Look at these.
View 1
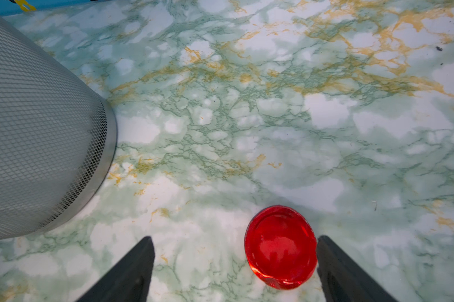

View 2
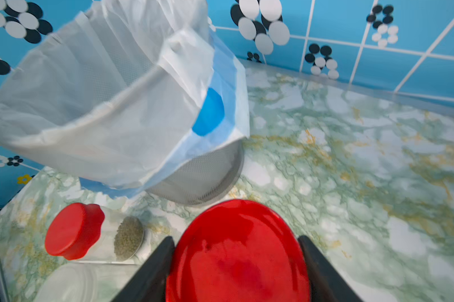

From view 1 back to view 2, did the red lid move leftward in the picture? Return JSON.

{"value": "yes"}

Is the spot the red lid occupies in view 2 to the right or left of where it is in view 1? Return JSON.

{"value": "left"}

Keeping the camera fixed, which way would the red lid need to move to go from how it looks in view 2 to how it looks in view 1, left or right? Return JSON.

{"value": "right"}

